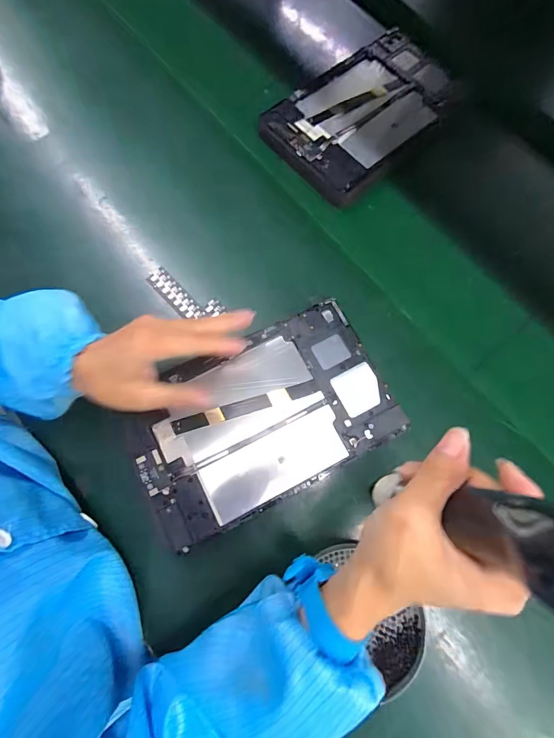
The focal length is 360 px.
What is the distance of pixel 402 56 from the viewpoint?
0.460 m

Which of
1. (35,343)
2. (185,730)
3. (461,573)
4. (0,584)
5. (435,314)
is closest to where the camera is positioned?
(461,573)

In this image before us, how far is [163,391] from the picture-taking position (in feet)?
0.945

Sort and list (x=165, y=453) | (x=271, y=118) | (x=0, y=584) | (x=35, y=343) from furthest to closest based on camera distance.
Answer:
(x=271, y=118), (x=165, y=453), (x=35, y=343), (x=0, y=584)

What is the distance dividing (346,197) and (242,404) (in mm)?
269

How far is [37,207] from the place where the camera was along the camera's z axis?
0.479 meters

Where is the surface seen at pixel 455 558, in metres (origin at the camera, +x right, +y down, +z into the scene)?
(0.093, 0.098, 0.185)

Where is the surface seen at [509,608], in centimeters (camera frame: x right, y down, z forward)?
(11.4, 11.8, 17.6)

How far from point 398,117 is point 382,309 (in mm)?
249

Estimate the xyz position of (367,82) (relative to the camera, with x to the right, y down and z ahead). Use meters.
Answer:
(0.113, -0.360, 0.448)

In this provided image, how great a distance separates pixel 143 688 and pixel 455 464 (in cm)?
28.3

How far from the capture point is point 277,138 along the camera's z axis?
42.7cm

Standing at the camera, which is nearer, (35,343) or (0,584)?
(0,584)

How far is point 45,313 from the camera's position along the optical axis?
30.2 centimetres

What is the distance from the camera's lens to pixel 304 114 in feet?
1.424

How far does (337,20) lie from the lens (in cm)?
61.9

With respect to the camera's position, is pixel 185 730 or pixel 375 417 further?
pixel 375 417

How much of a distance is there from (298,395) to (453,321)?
0.182 meters

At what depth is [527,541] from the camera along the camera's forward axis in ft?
0.452

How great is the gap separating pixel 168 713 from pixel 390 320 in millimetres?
373

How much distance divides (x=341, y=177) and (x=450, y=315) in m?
0.198

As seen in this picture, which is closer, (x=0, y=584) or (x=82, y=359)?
(x=0, y=584)

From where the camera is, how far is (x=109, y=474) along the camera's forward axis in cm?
38.7
